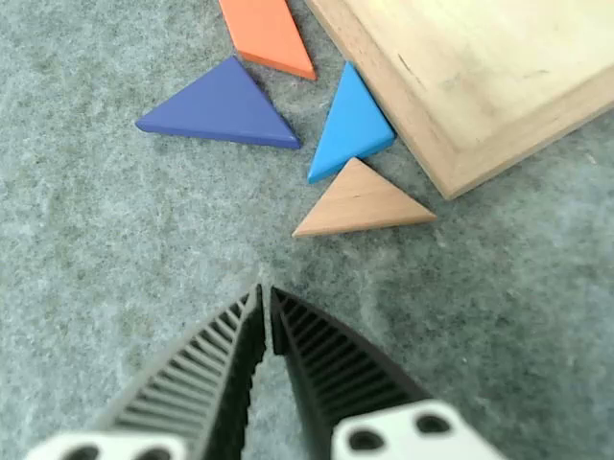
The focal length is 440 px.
**Question:** distance the tan triangle near (361,201) and the spot at (531,306)
**Answer:** approximately 2.4 in

**Question:** distance the spot at (164,241) and the spot at (581,250)
**Answer:** approximately 5.5 in

**Question:** distance the spot at (532,147) and the spot at (535,421)
**Answer:** approximately 3.4 in

**Question:** distance the spot at (588,407) and the spot at (346,438)
**Answer:** approximately 4.0 in

**Question:** The tan triangle near (361,201) closer than the spot at (346,438)?
**Answer:** nope

**Question:** which one closer to camera, the spot at (581,250) or the spot at (164,241)?
**Answer:** the spot at (581,250)

